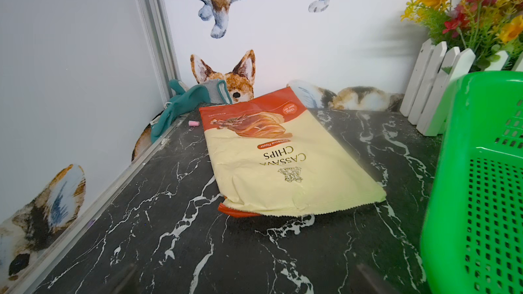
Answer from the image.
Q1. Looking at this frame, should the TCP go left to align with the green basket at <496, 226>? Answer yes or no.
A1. no

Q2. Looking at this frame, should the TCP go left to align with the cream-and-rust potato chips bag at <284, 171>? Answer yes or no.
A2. no

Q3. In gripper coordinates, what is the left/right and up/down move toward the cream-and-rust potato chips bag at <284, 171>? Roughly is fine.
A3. It's 5 centimeters right and 6 centimeters down in the gripper's frame.

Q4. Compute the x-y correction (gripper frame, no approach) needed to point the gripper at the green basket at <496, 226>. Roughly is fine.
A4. Aligning the claw with the green basket at <496, 226> in the gripper's frame takes 25 centimeters right and 7 centimeters down.

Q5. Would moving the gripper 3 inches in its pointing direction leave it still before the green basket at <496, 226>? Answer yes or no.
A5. yes

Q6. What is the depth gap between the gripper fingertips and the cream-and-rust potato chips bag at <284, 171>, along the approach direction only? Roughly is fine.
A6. Roughly 18 centimeters ahead of the tips.

